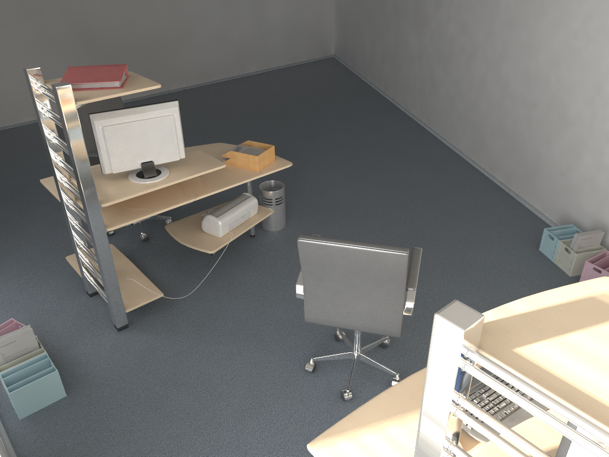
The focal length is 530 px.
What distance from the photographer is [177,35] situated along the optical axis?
7.66 meters

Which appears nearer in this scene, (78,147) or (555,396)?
(555,396)

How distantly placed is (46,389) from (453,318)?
2517mm

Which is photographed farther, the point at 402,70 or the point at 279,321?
the point at 402,70

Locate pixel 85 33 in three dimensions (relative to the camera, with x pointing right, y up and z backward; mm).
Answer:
(-2831, 2531, -6832)

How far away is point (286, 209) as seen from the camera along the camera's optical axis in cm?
472

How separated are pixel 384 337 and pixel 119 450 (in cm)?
158

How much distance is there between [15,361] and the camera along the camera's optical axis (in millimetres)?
2891

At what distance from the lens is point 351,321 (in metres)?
2.59

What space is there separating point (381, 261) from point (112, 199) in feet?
5.36

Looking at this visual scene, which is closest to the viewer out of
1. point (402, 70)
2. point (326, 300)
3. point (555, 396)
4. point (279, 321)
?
point (555, 396)

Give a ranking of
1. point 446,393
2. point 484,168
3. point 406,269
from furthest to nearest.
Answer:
point 484,168 > point 406,269 > point 446,393

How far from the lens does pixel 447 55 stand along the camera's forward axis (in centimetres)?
576

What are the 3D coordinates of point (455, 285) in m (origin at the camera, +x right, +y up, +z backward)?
(1.07, -0.40, -3.73)

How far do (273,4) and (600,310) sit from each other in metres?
8.33

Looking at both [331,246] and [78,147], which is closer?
[331,246]

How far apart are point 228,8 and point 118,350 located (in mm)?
6320

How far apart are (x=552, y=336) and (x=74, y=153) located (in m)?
2.43

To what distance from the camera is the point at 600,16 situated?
3.65m

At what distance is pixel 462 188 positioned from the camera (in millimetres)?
5028

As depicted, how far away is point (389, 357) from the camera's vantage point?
313cm

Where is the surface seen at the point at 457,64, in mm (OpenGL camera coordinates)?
(1616, 1736, -5587)

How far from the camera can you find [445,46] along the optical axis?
5766 mm
